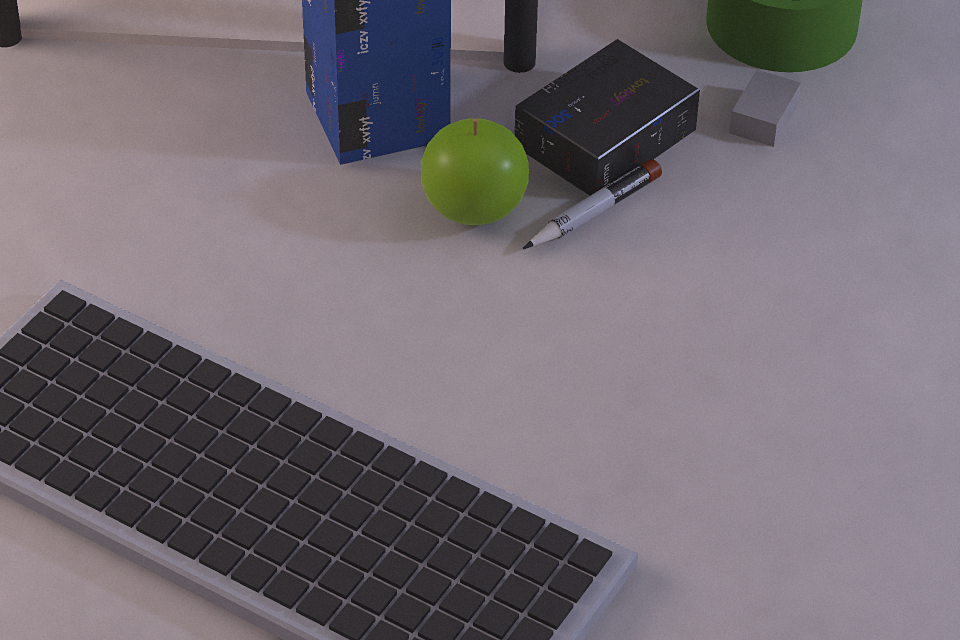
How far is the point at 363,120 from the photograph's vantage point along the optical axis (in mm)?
1413

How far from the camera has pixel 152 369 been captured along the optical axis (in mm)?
1294

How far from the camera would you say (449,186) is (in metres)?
1.36

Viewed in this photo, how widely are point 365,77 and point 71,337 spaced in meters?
0.23

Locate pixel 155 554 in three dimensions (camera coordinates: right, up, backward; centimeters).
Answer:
(-15.8, -11.4, -121.1)

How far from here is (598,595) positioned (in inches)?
47.13

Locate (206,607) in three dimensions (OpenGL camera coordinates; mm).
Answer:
(-133, -140, -1206)

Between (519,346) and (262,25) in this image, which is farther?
(262,25)

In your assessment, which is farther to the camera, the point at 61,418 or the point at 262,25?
the point at 262,25

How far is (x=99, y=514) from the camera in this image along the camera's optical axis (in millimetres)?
1228

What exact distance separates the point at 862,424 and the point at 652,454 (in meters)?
0.11

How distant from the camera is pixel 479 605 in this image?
1189 mm

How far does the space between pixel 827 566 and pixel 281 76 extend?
47.2 centimetres

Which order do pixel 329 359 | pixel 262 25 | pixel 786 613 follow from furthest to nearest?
pixel 262 25 > pixel 329 359 > pixel 786 613

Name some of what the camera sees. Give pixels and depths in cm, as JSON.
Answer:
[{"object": "box", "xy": [606, 117], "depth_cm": 141.5}, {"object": "keyboard", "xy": [276, 493], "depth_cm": 124.0}]

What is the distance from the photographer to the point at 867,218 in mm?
1407

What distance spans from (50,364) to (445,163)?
9.53 inches

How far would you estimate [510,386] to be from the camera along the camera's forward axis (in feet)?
4.30
